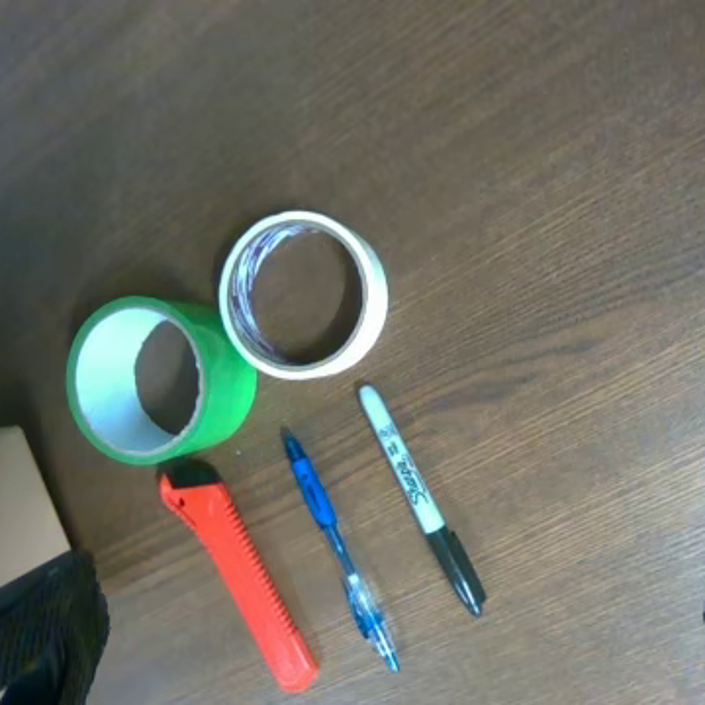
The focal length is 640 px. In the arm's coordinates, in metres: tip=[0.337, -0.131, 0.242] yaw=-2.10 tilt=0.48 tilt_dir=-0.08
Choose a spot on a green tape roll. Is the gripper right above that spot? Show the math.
Green tape roll: pixel (118, 427)
Spot straight below the gripper: (517, 417)
Gap right in the image ≈ -0.219 m
Gap up in the image ≈ -0.009 m
Image right, in the arm's axes = (cos(yaw), sin(yaw)) = (cos(-2.10), sin(-2.10)) = (-0.505, -0.863)
Image up, in the arm's axes = (-sin(yaw), cos(yaw)) = (0.863, -0.505)
Move = gap right · image right + gap up · image up = -0.219 · (-0.505, -0.863) + (-0.009) · (0.863, -0.505) = (0.103, 0.194) m
Target = tip + move = (0.337, -0.131) + (0.103, 0.194) = (0.440, 0.063) m
Length of the move = √(0.103² + 0.194²) = 0.220 m
Lined up (within 0.02 m)? 0.220 ≥ 0.02, so no
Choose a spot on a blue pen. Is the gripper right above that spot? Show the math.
Blue pen: pixel (371, 623)
Spot straight below the gripper: (517, 417)
Gap right in the image ≈ -0.079 m
Gap up in the image ≈ -0.117 m
Image right, in the arm's axes = (cos(yaw), sin(yaw)) = (cos(-2.10), sin(-2.10)) = (-0.505, -0.863)
Image up, in the arm's axes = (-sin(yaw), cos(yaw)) = (0.863, -0.505)
Move = gap right · image right + gap up · image up = -0.079 · (-0.505, -0.863) + (-0.117) · (0.863, -0.505) = (-0.061, 0.127) m
Target = tip + move = (0.337, -0.131) + (-0.061, 0.127) = (0.276, -0.004) m
Length of the move = √((-0.061)² + 0.127²) = 0.141 m
Lined up (within 0.02 m)? 0.141 ≥ 0.02, so no
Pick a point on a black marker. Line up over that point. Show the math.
Black marker: pixel (445, 545)
Spot straight below the gripper: (517, 417)
Gap right in the image ≈ -0.037 m
Gap up in the image ≈ -0.069 m
Image right, in the arm's axes = (cos(yaw), sin(yaw)) = (cos(-2.10), sin(-2.10)) = (-0.505, -0.863)
Image up, in the arm's axes = (-sin(yaw), cos(yaw)) = (0.863, -0.505)
Move = gap right · image right + gap up · image up = -0.037 · (-0.505, -0.863) + (-0.069) · (0.863, -0.505) = (-0.041, 0.067) m
Target = tip + move = (0.337, -0.131) + (-0.041, 0.067) = (0.296, -0.064) m
Length of the move = √((-0.041)² + 0.067²) = 0.079 m
Lined up to begin with (within 0.02 m)? 0.079 ≥ 0.02, so no
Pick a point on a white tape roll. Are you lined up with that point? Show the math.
White tape roll: pixel (292, 224)
Spot straight below the gripper: (517, 417)
Gap right in the image ≈ -0.121 m
Gap up in the image ≈ 0.104 m
Image right, in the arm's axes = (cos(yaw), sin(yaw)) = (cos(-2.10), sin(-2.10)) = (-0.505, -0.863)
Image up, in the arm's axes = (-sin(yaw), cos(yaw)) = (0.863, -0.505)
Move = gap right · image right + gap up · image up = -0.121 · (-0.505, -0.863) + 0.104 · (0.863, -0.505) = (0.151, 0.052) m
Target = tip + move = (0.337, -0.131) + (0.151, 0.052) = (0.488, -0.079) m
Length of the move = √(0.151² + 0.052²) = 0.160 m
Lined up (within 0.02 m)? 0.160 ≥ 0.02, so no
